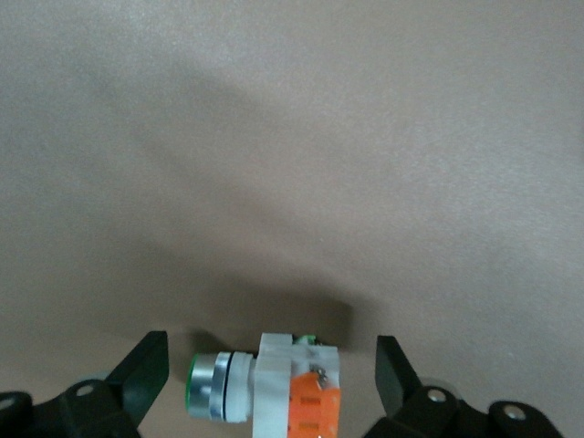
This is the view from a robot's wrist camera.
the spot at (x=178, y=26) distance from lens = 134mm
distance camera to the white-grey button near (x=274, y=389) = 132mm
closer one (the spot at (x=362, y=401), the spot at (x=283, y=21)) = the spot at (x=283, y=21)
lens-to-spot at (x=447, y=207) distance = 146mm
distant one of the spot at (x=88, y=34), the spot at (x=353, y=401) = the spot at (x=353, y=401)
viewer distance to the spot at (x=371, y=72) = 136mm
